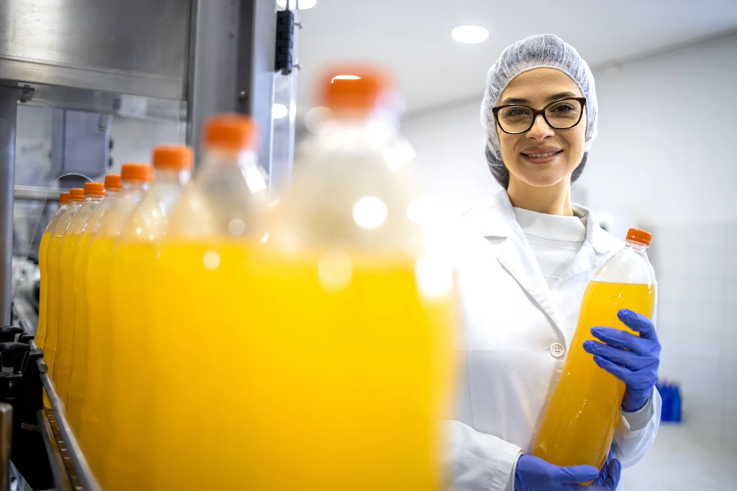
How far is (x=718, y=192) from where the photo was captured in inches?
128

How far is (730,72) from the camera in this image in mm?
3186

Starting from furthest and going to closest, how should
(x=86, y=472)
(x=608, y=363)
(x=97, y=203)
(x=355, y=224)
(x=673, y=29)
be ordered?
(x=673, y=29) → (x=608, y=363) → (x=97, y=203) → (x=86, y=472) → (x=355, y=224)

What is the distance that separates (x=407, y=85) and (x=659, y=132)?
199 cm

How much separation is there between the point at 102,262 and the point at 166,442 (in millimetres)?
194

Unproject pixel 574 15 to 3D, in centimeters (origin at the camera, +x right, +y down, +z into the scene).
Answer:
(116, -129, 296)

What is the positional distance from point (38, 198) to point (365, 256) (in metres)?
1.39

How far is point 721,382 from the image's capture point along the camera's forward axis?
3.29 metres

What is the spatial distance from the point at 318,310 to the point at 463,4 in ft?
9.84

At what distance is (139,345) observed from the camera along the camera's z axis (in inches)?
15.1

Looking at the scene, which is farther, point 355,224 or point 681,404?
point 681,404

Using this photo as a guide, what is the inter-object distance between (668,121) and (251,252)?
3.84m

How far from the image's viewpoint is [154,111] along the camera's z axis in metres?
0.92

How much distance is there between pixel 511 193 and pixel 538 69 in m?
0.31

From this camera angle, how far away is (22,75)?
31.4 inches

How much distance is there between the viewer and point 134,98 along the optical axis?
2.73 feet

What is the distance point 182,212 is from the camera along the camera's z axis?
35 cm

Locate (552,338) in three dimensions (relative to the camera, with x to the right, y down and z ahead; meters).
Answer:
(0.39, 0.20, 1.11)

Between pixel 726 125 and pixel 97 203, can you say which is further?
pixel 726 125

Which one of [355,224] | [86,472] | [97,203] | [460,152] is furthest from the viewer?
[460,152]

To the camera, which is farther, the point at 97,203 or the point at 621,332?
the point at 621,332

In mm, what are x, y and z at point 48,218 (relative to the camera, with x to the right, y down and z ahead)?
(-935, -80, 1537)

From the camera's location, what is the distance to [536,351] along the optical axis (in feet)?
3.61
